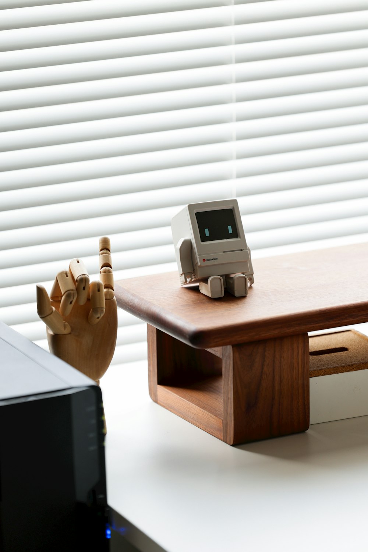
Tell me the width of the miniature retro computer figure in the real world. 7.2 cm.
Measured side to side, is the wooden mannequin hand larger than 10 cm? Nope.
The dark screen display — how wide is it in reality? 3.9 cm.
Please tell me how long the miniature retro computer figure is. 10.1 cm.
